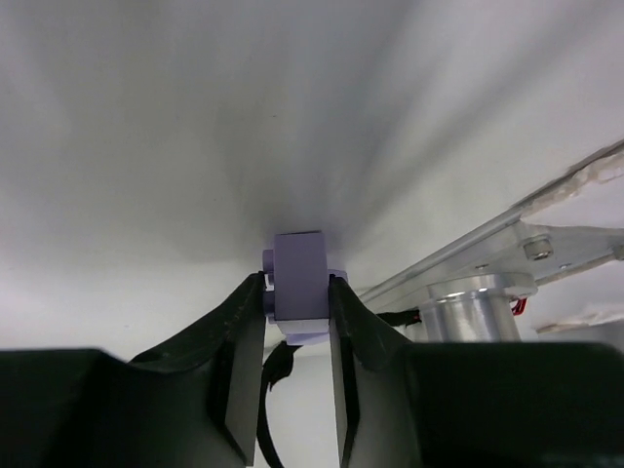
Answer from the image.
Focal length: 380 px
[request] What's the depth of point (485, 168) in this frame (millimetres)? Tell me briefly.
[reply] The distance from the camera to point (485, 168) is 115 millimetres.
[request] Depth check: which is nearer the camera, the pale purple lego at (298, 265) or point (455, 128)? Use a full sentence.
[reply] Comparing the pale purple lego at (298, 265) with point (455, 128), the nearer to the camera is point (455, 128).
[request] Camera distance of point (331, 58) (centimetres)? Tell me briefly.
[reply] In camera coordinates, point (331, 58) has a depth of 6.9 centimetres.
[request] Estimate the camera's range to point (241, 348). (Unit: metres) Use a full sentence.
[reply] Seen from the camera, point (241, 348) lies at a depth of 0.088 metres.
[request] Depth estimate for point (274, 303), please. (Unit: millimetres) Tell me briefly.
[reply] The distance from the camera to point (274, 303) is 138 millimetres.
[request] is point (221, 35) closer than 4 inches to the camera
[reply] yep
